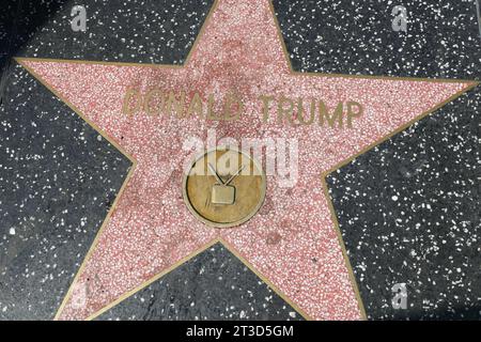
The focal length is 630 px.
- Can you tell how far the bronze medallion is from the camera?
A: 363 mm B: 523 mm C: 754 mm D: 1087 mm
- D
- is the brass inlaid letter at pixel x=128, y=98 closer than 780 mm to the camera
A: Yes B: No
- B
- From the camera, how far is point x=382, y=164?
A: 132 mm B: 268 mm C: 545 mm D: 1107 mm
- D
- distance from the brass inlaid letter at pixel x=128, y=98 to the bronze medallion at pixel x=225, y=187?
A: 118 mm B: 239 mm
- B
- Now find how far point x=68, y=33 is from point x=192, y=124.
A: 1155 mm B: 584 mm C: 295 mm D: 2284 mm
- C
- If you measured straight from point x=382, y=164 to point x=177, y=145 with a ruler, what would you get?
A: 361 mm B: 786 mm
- A
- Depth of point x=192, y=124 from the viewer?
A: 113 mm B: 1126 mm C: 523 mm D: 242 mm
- B
